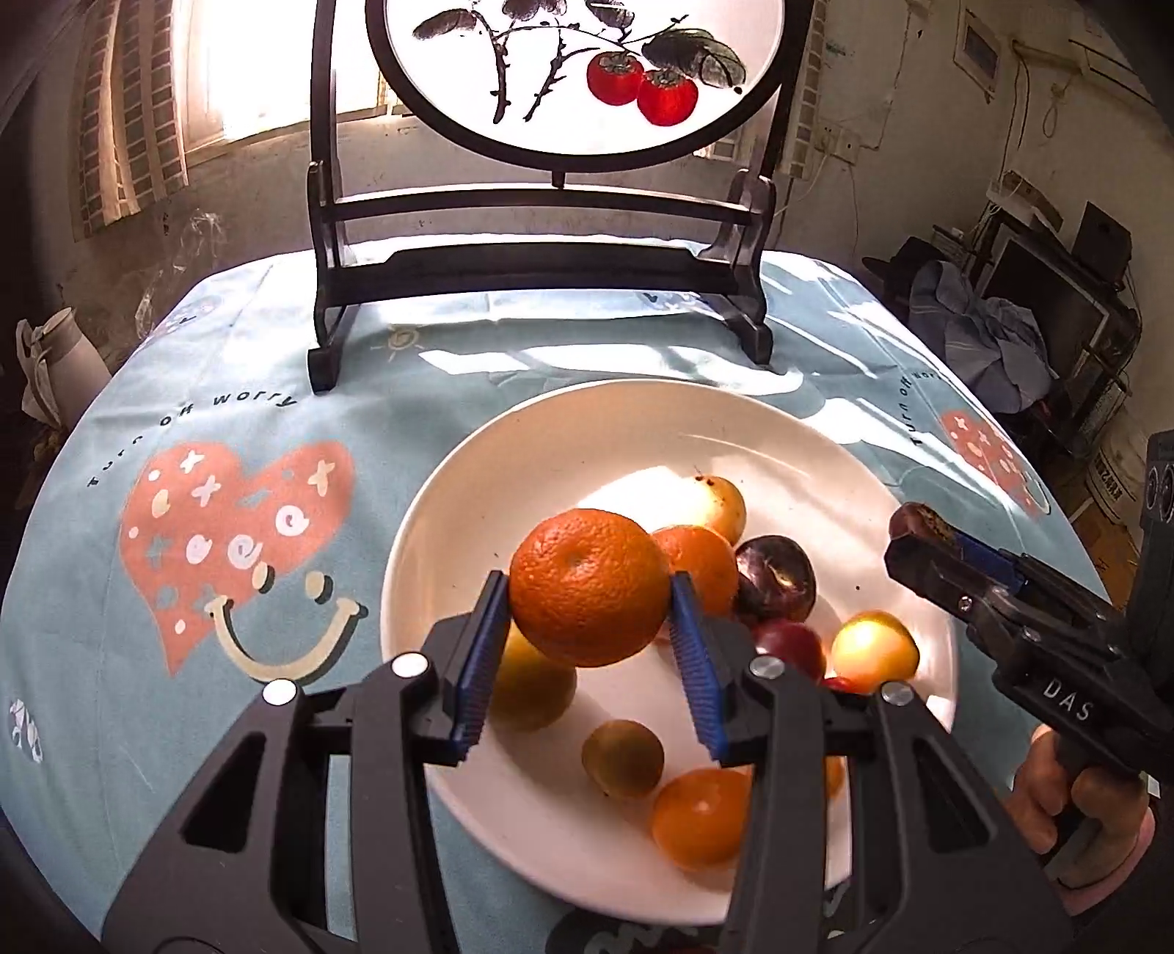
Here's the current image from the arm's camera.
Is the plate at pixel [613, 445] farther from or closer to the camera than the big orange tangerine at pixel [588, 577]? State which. Farther.
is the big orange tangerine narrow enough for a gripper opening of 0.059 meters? Yep.
